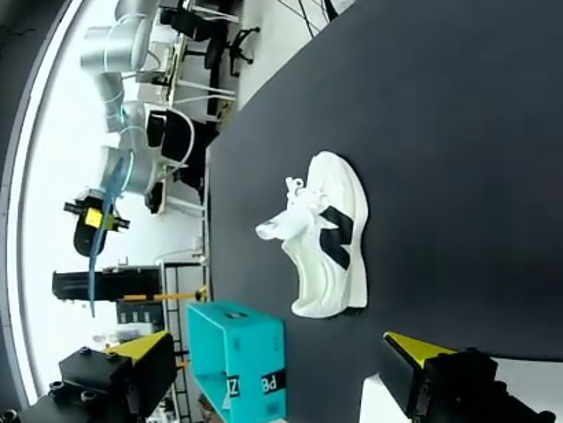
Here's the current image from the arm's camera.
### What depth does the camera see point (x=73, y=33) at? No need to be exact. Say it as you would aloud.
Two hundred eighty-four centimetres

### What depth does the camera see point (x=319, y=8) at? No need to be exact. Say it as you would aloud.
One hundred eighty-nine centimetres

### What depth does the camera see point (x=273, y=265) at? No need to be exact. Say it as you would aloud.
Seventy-four centimetres

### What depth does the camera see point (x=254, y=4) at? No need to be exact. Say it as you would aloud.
Three hundred four centimetres

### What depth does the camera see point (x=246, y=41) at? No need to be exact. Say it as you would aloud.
Three hundred eleven centimetres

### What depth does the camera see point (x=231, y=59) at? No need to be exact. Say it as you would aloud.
Three hundred twenty centimetres

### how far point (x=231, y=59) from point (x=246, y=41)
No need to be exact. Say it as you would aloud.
Twenty-nine centimetres

